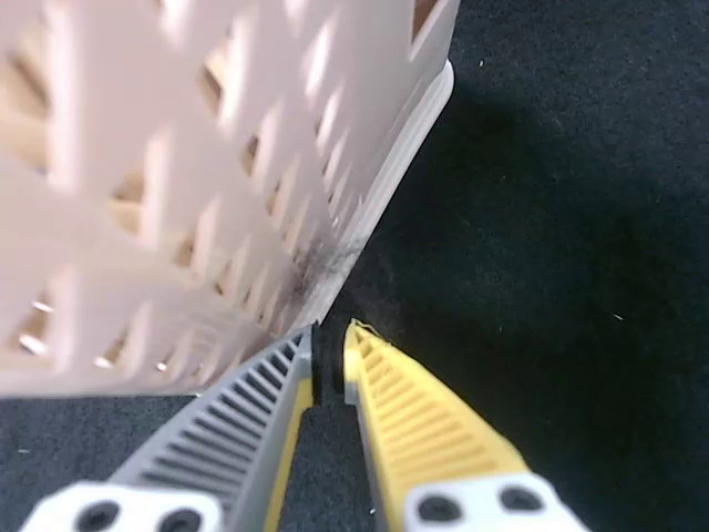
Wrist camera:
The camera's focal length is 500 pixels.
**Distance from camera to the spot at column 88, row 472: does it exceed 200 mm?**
no

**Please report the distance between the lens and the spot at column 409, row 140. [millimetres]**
The depth is 173 mm.

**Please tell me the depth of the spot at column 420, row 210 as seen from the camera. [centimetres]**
It's about 17.0 cm away.

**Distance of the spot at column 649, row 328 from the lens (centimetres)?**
The depth is 15.6 cm.

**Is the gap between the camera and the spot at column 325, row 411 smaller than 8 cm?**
no

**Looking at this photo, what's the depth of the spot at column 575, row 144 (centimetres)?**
That's 17.3 cm.

